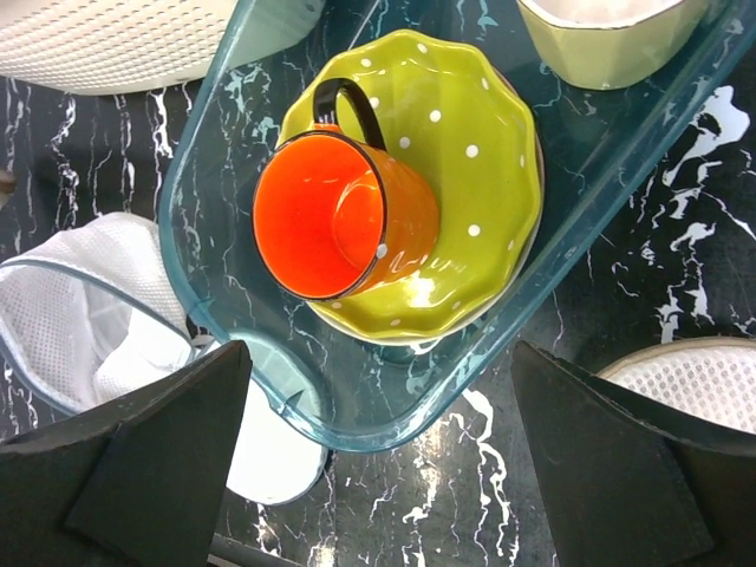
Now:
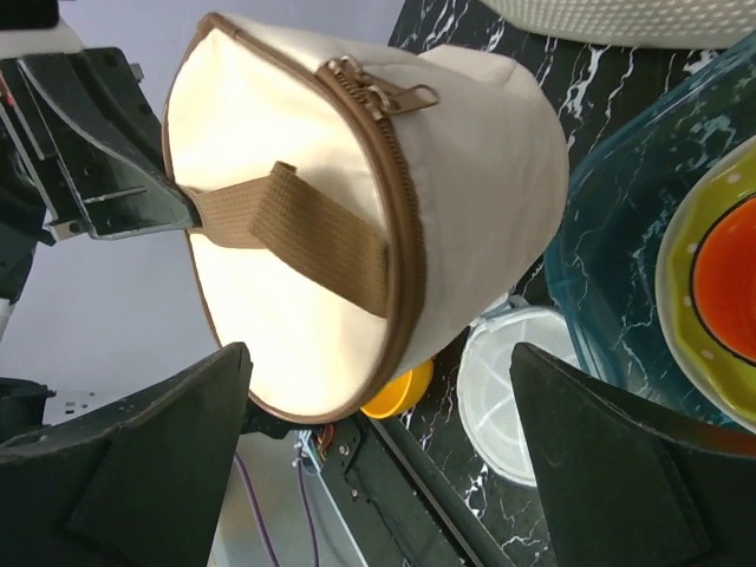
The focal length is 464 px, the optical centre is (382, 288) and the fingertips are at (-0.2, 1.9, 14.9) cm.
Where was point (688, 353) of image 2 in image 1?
[327, 313]
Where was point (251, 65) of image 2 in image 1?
out of view
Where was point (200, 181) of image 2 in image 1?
out of view
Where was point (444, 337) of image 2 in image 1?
out of view
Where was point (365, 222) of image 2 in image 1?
out of view
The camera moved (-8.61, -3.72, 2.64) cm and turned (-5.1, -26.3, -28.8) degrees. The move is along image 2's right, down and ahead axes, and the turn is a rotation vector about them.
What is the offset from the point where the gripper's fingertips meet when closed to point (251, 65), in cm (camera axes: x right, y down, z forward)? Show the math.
Match in image 1: out of view, so can't triangulate
Depth by eye ~ 15.3 cm
Right of the camera = (x - centre x) * depth / focal length = (251 - 382) * 15.3 / 464 = -4.3 cm
Down from the camera = (y - centre y) * depth / focal length = (65 - 288) * 15.3 / 464 = -7.4 cm
Offset = (right, down, depth) - fingertips = (-4.3, -7.4, 15.3) - (-0.2, 1.9, 14.9) = (-4.1, -9.3, 0.4) cm
Would closing now pinch that exact spot? no
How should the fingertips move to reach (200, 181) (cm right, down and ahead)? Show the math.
Match in image 1: out of view, so can't triangulate
Depth by eye ~ 21.1 cm
Right of the camera = (x - centre x) * depth / focal length = (200 - 382) * 21.1 / 464 = -8.3 cm
Down from the camera = (y - centre y) * depth / focal length = (181 - 288) * 21.1 / 464 = -4.9 cm
Offset = (right, down, depth) - fingertips = (-8.3, -4.9, 21.1) - (-0.2, 1.9, 14.9) = (-8.1, -6.8, 6.2) cm
Would closing now pinch that exact spot? no
